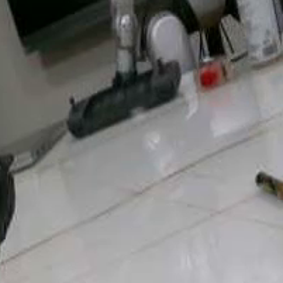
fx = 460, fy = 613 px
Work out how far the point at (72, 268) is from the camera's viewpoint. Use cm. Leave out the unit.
38.9
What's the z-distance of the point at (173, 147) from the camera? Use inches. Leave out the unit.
22.0
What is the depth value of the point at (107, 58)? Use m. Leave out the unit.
2.636
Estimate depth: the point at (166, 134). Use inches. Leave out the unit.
24.4
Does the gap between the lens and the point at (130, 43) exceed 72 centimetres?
yes
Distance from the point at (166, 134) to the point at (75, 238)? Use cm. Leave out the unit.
21.8
